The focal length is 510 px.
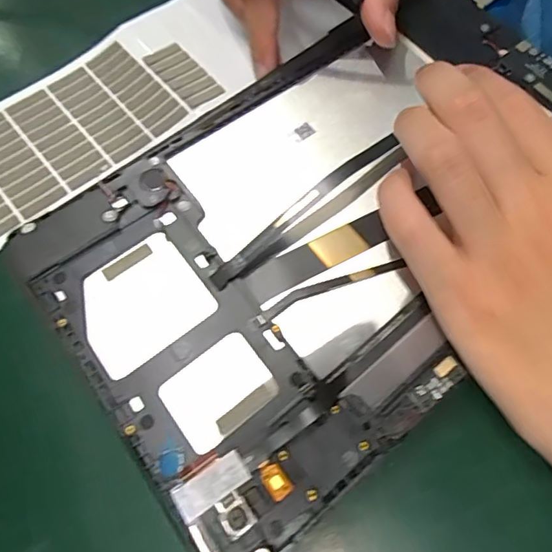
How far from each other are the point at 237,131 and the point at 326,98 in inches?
1.71

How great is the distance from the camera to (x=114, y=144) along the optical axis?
0.242 metres

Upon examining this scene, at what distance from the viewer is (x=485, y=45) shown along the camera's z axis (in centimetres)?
22.6

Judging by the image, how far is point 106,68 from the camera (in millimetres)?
257

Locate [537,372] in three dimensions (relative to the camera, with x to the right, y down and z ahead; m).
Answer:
(0.082, 0.030, 0.153)

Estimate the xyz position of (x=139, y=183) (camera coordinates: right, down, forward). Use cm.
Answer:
(-5.3, -3.8, 21.1)

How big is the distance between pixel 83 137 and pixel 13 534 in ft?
0.514

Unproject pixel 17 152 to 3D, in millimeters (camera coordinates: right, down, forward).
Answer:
(-115, -58, 244)

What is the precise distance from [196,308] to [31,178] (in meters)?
0.105

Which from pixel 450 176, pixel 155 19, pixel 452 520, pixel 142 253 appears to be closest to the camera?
pixel 450 176

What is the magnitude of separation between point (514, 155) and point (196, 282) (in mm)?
121

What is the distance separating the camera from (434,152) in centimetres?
15.1

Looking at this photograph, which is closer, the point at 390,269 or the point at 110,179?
the point at 390,269

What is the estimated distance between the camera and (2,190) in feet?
0.774

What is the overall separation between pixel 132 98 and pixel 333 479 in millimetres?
193

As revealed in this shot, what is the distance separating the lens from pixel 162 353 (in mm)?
188

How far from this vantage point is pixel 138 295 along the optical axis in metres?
0.199

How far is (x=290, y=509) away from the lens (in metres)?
0.166

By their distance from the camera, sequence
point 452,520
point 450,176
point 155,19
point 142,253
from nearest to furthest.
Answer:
point 450,176
point 452,520
point 142,253
point 155,19

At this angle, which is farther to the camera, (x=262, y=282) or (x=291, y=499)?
(x=262, y=282)

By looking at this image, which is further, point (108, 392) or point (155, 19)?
point (155, 19)

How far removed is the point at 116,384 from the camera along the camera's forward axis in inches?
7.33

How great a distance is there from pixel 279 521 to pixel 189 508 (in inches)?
1.08
